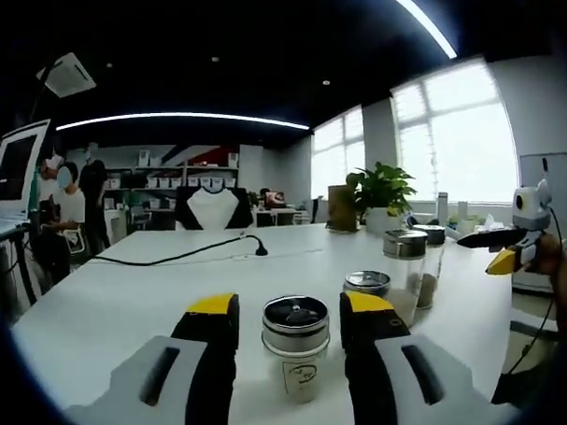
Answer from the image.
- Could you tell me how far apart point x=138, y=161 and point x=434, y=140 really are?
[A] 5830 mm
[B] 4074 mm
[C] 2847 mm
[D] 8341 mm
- A
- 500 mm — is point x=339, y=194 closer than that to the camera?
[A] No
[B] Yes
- A
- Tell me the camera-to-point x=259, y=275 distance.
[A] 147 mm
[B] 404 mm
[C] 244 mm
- B
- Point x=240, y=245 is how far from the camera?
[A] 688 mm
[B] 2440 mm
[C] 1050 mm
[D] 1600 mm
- A
